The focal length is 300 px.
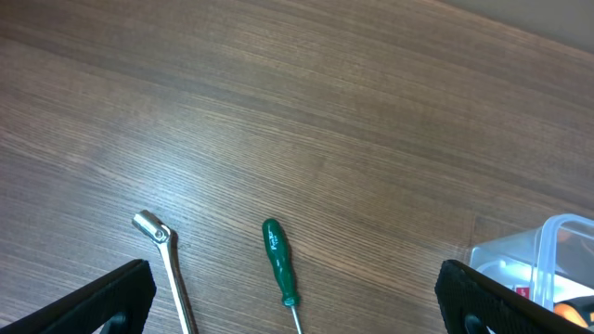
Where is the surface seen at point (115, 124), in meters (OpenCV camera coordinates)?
(-0.182, -0.043, 0.299)

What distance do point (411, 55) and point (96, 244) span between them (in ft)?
1.284

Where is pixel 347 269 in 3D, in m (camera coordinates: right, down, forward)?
(0.045, 0.092, 0.272)

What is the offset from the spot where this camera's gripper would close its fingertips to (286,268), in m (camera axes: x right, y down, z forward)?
(-0.009, 0.051, 0.160)

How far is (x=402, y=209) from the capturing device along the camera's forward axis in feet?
0.977

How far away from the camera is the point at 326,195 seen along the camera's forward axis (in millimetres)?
295

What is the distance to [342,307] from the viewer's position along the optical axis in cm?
26.0

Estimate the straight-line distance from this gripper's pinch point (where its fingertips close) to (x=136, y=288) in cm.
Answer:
4.7

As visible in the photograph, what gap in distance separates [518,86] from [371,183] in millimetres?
240

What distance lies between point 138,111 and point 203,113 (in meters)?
0.065

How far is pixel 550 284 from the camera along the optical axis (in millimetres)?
192

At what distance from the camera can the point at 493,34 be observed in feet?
1.304

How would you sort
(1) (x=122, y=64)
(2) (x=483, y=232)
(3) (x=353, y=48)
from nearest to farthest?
(2) (x=483, y=232)
(1) (x=122, y=64)
(3) (x=353, y=48)

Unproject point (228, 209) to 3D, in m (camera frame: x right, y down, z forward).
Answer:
(-0.065, 0.038, 0.281)

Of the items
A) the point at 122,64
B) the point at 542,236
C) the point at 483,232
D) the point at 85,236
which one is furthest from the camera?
the point at 122,64

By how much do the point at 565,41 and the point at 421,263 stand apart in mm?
378

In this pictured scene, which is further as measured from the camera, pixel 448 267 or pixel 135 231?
pixel 135 231

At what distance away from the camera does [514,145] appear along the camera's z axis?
33.9cm

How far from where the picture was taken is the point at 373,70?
35.6cm

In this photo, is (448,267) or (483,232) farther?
(483,232)

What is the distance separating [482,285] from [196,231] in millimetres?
241

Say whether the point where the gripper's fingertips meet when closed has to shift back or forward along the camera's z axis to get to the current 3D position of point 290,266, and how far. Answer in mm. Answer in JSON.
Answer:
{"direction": "forward", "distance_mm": 167}

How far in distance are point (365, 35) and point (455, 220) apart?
0.241 metres

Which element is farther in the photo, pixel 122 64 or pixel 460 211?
pixel 122 64

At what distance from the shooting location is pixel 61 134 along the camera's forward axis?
0.950 ft

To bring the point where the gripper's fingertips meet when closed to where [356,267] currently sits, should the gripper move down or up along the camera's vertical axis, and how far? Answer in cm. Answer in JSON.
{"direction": "down", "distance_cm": 5.7}

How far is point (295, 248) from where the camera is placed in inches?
10.79
